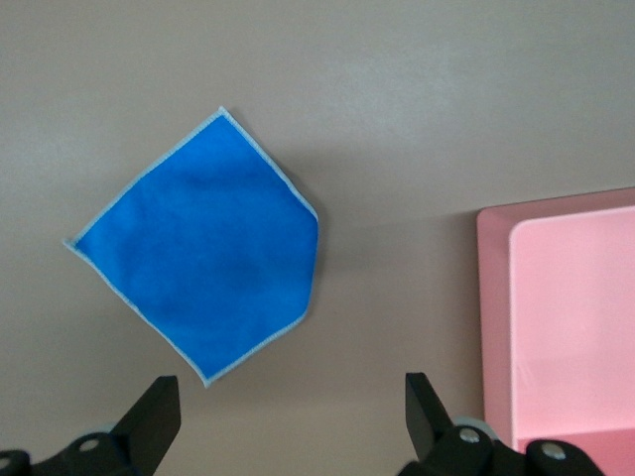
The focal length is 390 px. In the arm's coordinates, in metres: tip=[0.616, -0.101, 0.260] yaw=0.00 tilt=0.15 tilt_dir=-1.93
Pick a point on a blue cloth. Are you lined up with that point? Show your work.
Blue cloth: at (205, 243)
Going straight down, the gripper lands at: (320, 233)
Gap right in the image ≈ -0.126 m
Gap up in the image ≈ -0.011 m
Image right, in the arm's axes = (cos(yaw), sin(yaw)) = (cos(0.00), sin(0.00)) = (1.000, 0.000)
Image up, in the arm's axes = (-sin(yaw), cos(yaw)) = (0.000, 1.000)
Move = gap right * image right + gap up * image up = -0.126 * (1.000, 0.000) + (-0.011) * (0.000, 1.000) = (-0.126, -0.011) m
Goal = tip + move = (0.616, -0.101) + (-0.126, -0.011) = (0.490, -0.112) m
Distance to move = sqrt((-0.126)^2 + (-0.011)^2) = 0.126 m
Lined up (within 0.02 m)? 0.126 >= 0.02, so no
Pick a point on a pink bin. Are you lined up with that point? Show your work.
Pink bin: at (557, 258)
Going straight down, the gripper lands at: (320, 233)
Gap right in the image ≈ 0.259 m
Gap up in the image ≈ -0.027 m
Image right, in the arm's axes = (cos(yaw), sin(yaw)) = (cos(0.00), sin(0.00)) = (1.000, 0.000)
Image up, in the arm's axes = (-sin(yaw), cos(yaw)) = (0.000, 1.000)
Move = gap right * image right + gap up * image up = 0.259 * (1.000, 0.000) + (-0.027) * (0.000, 1.000) = (0.259, -0.027) m
Goal = tip + move = (0.616, -0.101) + (0.259, -0.027) = (0.875, -0.128) m
Distance to move = sqrt(0.259^2 + (-0.027)^2) = 0.260 m
Lined up (within 0.02 m)? 0.260 >= 0.02, so no
